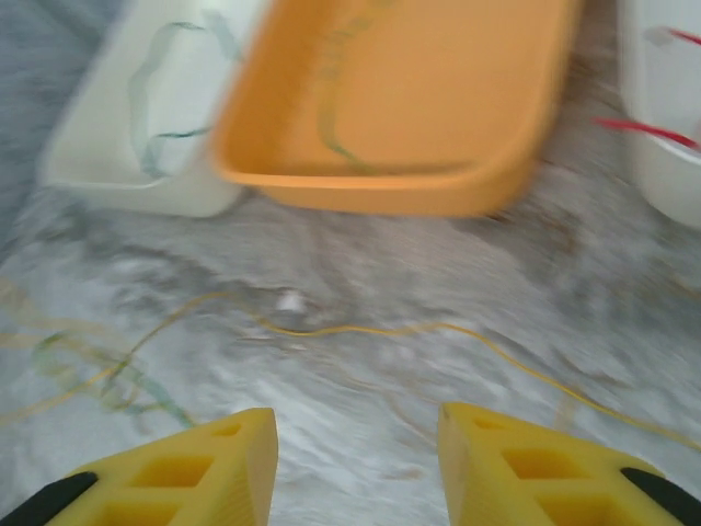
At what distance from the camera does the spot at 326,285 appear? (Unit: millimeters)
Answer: ~325 mm
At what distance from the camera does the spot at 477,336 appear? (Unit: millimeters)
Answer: ~261 mm
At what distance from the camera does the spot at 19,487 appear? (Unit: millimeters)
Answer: ~395 mm
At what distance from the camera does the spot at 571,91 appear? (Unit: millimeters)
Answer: ~294 mm
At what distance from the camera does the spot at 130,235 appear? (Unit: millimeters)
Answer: ~469 mm
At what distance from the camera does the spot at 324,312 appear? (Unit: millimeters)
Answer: ~317 mm
